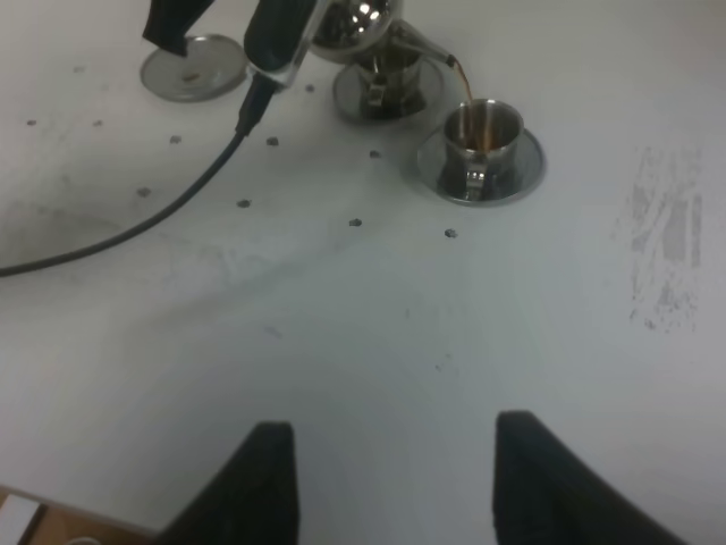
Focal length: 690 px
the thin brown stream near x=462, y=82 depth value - 0.589 m.
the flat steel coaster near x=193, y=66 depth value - 0.631 m.
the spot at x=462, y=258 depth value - 0.461 m.
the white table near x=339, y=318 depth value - 0.439 m.
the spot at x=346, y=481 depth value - 0.368 m.
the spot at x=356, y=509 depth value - 0.358 m.
